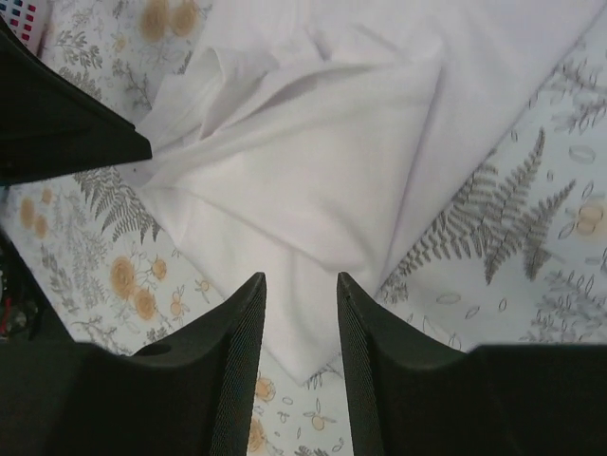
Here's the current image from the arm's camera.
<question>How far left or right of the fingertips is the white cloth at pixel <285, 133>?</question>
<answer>1.1 centimetres left</answer>
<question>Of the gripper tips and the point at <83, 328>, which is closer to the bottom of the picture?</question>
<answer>the point at <83, 328></answer>
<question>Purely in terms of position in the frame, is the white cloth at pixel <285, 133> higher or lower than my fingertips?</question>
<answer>higher</answer>
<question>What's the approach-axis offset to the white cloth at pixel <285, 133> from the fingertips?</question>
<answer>12.2 centimetres</answer>
